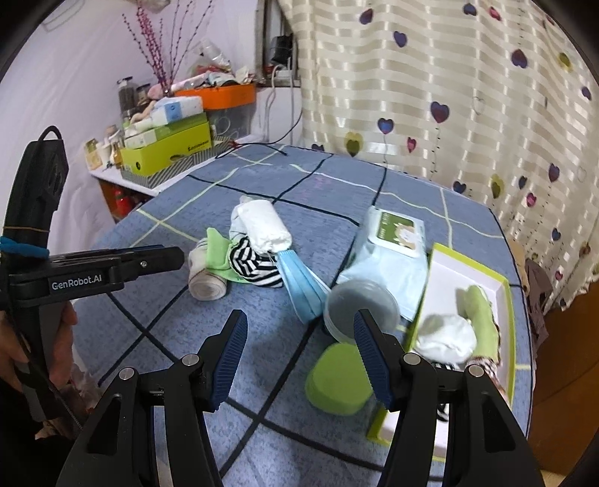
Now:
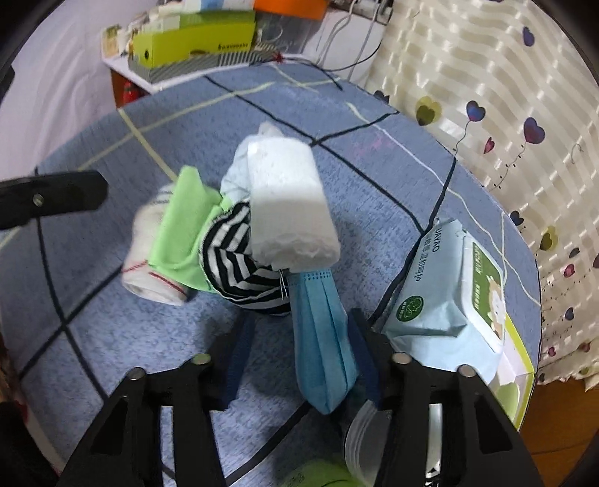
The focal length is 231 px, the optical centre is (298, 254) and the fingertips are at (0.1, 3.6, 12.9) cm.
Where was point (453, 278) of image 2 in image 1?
[367, 232]
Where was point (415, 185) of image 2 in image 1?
[350, 200]
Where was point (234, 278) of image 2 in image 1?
[248, 271]
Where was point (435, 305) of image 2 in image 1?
[360, 249]
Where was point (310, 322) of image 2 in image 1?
[293, 280]
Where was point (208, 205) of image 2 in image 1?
[226, 243]
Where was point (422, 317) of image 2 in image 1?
[356, 258]
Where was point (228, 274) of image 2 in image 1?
[245, 269]
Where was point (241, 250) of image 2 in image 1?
[249, 258]
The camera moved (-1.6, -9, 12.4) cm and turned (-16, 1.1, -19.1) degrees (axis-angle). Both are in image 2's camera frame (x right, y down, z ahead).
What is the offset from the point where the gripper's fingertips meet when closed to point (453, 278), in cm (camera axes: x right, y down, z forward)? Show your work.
Match in image 1: (367, 232)
Lens distortion: too large to triangulate
Depth by eye ≈ 13.6 cm
Right of the camera ≈ 10.9 cm
Down from the camera ≈ 1.7 cm
Offset = (right, down, depth) - fingertips = (10.9, 1.7, 13.6) - (0.1, 3.6, 12.9) = (10.8, -1.9, 0.7) cm
Between the fingers? no
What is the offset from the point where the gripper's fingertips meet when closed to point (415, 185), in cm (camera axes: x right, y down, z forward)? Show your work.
Match in image 1: (350, 200)
Lens distortion: too large to triangulate
Depth by eye ≈ 27.5 cm
Right of the camera ≈ 15.9 cm
Down from the camera ≈ -9.3 cm
Offset = (right, down, depth) - fingertips = (15.9, -9.3, 27.5) - (0.1, 3.6, 12.9) = (15.8, -12.9, 14.6) cm
Between the fingers? no
